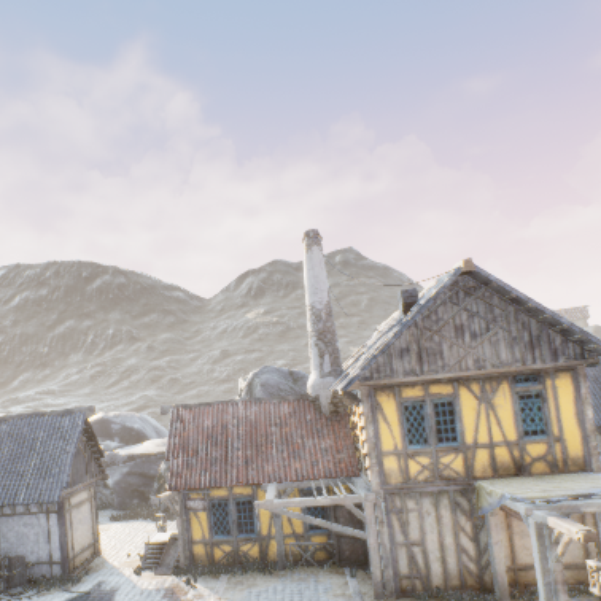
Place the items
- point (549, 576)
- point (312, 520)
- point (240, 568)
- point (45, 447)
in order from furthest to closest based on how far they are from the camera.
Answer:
point (45, 447) → point (240, 568) → point (312, 520) → point (549, 576)

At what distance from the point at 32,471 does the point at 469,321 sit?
15327 millimetres

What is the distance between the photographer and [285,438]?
18338mm

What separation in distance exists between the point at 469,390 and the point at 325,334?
6.36 meters

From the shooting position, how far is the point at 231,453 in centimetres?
1758

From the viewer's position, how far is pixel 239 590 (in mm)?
14647

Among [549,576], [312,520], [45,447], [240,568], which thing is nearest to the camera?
[549,576]

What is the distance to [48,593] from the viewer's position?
584 inches

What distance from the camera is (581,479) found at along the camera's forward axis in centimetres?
1337

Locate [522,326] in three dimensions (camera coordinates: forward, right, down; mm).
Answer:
(14931, 5820, 867)

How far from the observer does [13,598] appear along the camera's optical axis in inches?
566

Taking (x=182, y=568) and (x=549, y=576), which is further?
(x=182, y=568)

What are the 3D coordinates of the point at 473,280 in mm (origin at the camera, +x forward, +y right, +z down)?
(15096, 4566, -390)

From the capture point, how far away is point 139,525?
2343 centimetres

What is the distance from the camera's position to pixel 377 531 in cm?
1429

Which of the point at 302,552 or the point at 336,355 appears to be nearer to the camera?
the point at 302,552

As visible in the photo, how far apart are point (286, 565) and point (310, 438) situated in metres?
4.41

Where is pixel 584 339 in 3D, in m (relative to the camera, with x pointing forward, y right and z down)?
(14.44, 7.12, 1.17)

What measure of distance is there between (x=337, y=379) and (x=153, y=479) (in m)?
16.5

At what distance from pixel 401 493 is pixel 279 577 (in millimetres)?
5133

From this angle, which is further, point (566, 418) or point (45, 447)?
point (45, 447)

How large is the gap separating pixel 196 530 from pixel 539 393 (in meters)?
11.6

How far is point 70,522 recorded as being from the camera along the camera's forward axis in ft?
55.1
